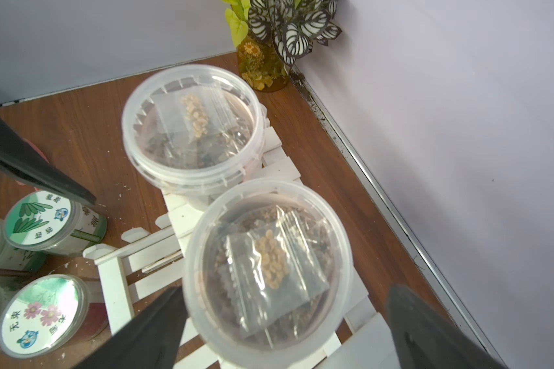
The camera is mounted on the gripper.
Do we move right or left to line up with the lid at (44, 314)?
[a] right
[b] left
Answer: [b] left
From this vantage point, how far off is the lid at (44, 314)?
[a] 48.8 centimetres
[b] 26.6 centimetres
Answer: [b] 26.6 centimetres
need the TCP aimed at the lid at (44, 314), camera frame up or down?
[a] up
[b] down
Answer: [b] down
